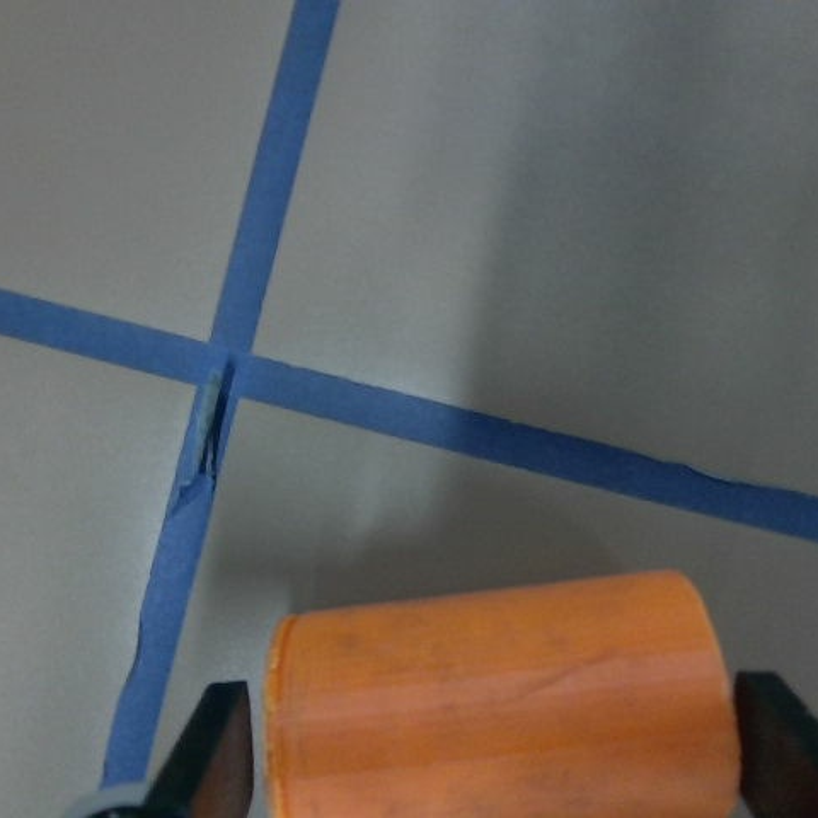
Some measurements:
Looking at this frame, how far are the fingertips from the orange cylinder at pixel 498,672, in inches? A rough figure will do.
Around 1in, I'd say.
